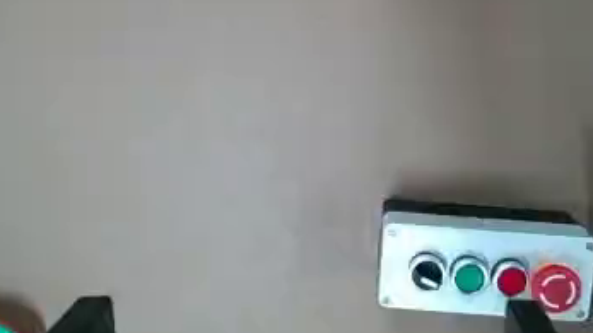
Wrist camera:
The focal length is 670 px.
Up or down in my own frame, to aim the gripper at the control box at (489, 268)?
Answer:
Down
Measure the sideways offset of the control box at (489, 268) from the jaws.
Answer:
Right: 0.113 m
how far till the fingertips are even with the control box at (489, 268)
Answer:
0.356 m
